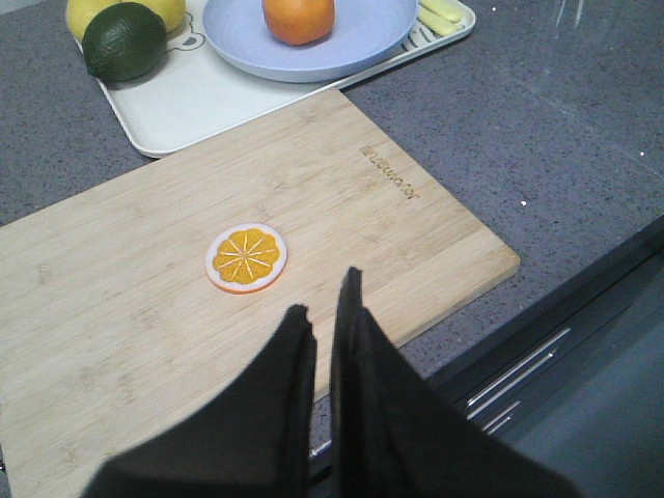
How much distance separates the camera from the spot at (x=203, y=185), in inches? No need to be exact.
16 inches
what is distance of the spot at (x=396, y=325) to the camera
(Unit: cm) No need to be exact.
32 centimetres
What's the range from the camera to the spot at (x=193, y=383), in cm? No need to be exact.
30 centimetres
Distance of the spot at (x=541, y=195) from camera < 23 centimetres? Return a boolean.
false
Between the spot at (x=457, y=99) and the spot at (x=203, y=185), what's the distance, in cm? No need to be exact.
24 centimetres
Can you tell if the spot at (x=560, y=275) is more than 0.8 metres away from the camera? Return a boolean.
false
